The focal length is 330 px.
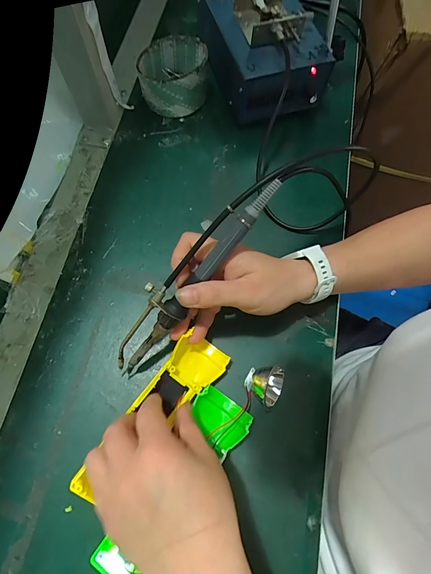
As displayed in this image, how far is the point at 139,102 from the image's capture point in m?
0.430

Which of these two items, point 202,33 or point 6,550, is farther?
point 202,33

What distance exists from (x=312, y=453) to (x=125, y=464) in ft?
0.591

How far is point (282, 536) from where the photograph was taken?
0.914ft

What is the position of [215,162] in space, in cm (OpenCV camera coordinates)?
(0.0, -15.6, 40.7)

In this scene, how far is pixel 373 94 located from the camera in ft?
1.705

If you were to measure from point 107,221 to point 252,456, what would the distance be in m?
0.292

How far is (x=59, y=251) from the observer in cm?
36.3

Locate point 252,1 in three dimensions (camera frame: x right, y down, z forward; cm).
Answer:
(4.5, -34.5, 39.4)

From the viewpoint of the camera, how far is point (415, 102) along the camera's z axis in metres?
0.516

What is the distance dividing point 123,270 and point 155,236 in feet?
0.175

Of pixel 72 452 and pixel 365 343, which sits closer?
pixel 72 452

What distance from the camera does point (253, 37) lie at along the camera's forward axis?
0.368 metres

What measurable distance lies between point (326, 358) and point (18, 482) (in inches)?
12.06

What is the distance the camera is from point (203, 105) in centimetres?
43.3

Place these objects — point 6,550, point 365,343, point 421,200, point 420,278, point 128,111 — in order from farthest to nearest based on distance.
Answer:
point 421,200
point 365,343
point 128,111
point 420,278
point 6,550

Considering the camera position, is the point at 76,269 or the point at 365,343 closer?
the point at 76,269

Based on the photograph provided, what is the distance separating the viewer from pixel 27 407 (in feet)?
1.008

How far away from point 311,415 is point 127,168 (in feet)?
1.145

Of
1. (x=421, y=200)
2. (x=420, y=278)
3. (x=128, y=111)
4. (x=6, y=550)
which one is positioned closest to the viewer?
(x=6, y=550)

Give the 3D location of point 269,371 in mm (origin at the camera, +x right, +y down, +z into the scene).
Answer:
(50, 79, 301)

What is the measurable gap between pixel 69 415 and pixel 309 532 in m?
0.237

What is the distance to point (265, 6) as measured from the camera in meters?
0.379
